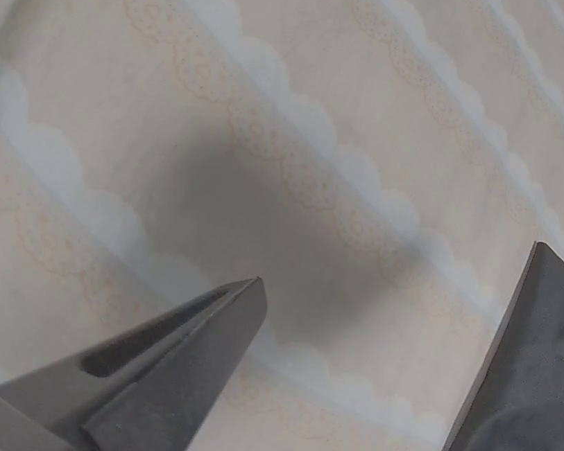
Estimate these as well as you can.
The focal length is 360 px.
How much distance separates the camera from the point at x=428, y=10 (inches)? 6.0
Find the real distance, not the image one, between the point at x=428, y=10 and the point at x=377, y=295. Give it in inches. 5.8
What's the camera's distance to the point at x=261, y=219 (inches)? 5.5
